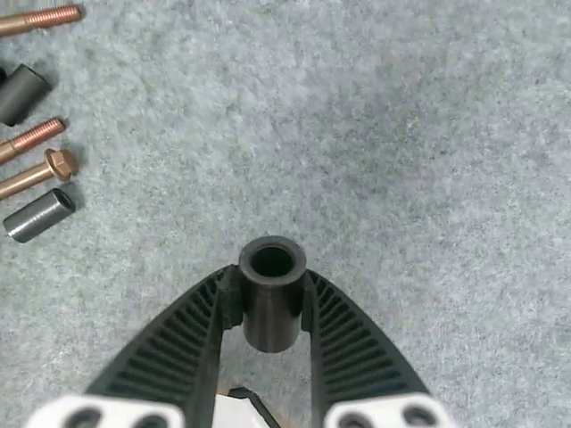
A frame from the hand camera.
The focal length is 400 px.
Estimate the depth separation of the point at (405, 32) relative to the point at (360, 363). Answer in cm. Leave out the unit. 18.5
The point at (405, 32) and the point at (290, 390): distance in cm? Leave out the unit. 25.4
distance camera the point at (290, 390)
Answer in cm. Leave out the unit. 27.1
